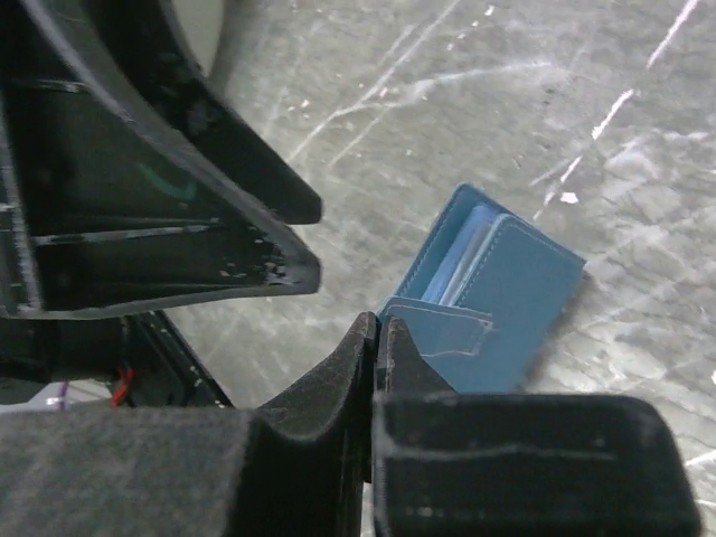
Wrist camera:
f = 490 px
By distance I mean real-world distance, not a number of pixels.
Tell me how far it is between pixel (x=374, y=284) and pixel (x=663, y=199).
I get 0.172 m.

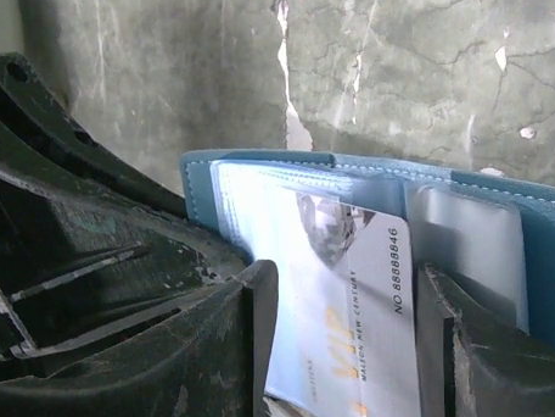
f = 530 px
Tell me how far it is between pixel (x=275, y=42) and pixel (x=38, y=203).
I get 0.092 m.

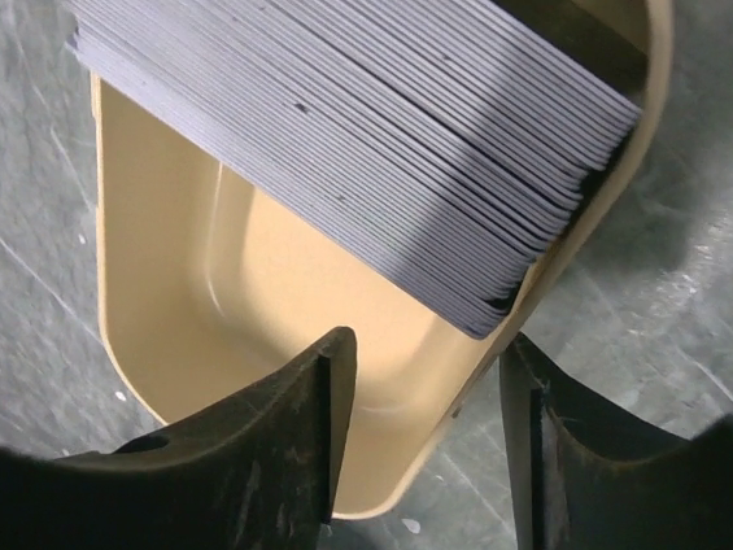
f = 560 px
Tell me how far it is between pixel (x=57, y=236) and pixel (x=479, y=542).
I get 0.215 m.

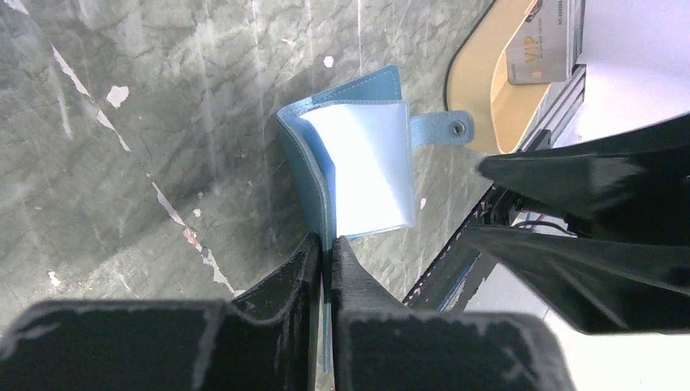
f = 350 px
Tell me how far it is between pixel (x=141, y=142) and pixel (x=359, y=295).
I get 0.117 m.

